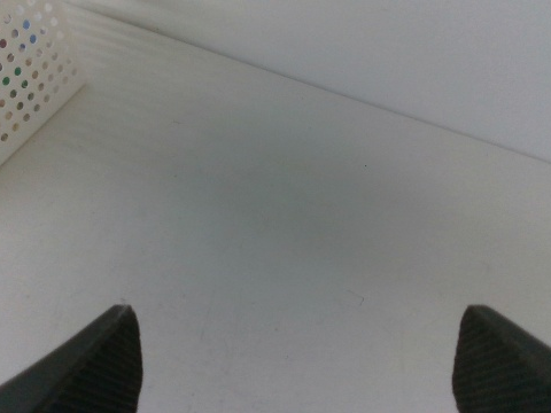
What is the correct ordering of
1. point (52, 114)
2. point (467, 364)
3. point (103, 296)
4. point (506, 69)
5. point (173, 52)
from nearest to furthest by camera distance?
point (467, 364) < point (103, 296) < point (506, 69) < point (52, 114) < point (173, 52)

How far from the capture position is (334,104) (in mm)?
590

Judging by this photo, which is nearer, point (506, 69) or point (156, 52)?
point (506, 69)

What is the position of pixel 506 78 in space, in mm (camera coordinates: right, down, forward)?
(215, -119, 487)

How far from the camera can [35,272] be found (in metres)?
0.463

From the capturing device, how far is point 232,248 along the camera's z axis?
1.552 feet

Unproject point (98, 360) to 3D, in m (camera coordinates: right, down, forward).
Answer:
(-0.032, 0.028, 0.093)

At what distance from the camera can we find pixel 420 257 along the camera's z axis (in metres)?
0.468

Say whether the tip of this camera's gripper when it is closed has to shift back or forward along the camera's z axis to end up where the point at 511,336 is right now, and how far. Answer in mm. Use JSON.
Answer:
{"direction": "back", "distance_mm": 20}

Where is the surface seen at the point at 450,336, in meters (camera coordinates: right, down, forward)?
(0.140, 0.104, 0.419)

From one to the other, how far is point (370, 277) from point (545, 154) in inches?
9.02

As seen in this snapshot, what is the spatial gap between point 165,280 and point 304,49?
0.312 m

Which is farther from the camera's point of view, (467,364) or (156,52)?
(156,52)

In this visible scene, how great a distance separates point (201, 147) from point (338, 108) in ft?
0.530

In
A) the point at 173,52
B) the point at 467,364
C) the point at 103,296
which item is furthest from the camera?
the point at 173,52

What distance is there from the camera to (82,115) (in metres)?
0.577

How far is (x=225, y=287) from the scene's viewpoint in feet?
1.478

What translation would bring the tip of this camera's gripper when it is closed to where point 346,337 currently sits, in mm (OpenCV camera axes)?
(52, 75, 303)

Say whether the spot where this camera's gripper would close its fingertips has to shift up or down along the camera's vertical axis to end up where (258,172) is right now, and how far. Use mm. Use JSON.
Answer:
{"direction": "up", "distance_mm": 66}

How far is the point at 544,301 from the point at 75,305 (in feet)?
1.287

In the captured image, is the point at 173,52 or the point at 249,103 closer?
the point at 249,103

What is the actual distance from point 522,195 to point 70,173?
44.8 centimetres

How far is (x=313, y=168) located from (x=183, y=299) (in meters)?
0.192

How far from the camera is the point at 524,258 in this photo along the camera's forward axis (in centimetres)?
46.1

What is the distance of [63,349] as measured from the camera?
9.4cm

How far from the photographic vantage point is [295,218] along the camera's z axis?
1.633 feet

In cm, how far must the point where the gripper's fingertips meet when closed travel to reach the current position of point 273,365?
30.6
